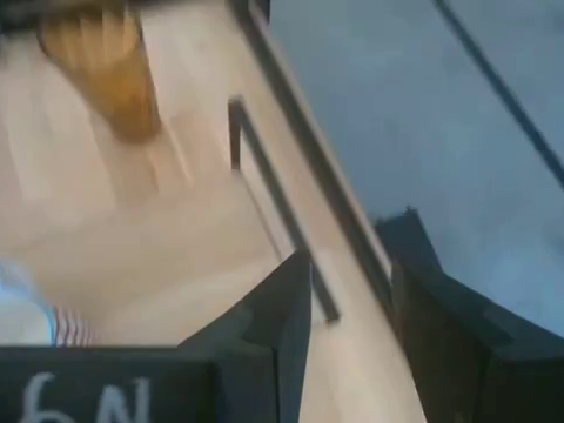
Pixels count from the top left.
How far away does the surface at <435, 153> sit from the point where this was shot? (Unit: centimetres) 153.0
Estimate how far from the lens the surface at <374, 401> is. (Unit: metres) 0.427
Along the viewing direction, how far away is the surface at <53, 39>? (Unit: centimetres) 36.7
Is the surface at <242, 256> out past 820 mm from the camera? No
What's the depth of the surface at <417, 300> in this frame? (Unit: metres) 0.081
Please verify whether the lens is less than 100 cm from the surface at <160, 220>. Yes
